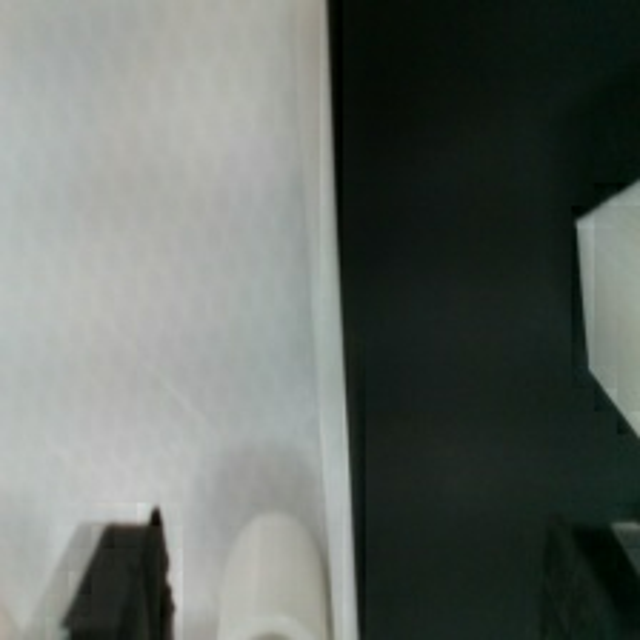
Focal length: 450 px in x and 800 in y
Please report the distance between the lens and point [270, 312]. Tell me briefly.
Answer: Point [270, 312] is at a depth of 138 millimetres.
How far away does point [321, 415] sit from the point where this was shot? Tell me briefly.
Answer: Point [321, 415] lies at roughly 149 millimetres from the camera.
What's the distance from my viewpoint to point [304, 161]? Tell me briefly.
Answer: The z-distance from the camera to point [304, 161] is 129 millimetres.
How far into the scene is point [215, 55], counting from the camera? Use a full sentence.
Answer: In this image, the depth of point [215, 55] is roughly 119 millimetres.
